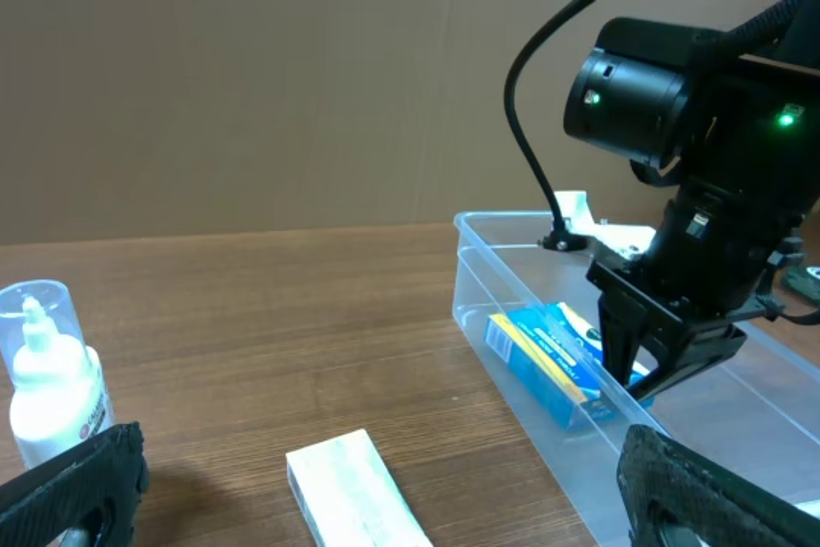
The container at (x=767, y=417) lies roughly 31.7 cm from the fingertips.
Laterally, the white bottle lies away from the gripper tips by 13.7 cm to the left.
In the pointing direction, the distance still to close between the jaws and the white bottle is 9.0 cm.
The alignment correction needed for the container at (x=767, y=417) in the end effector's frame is 23.5 cm to the right and 13.8 cm down.
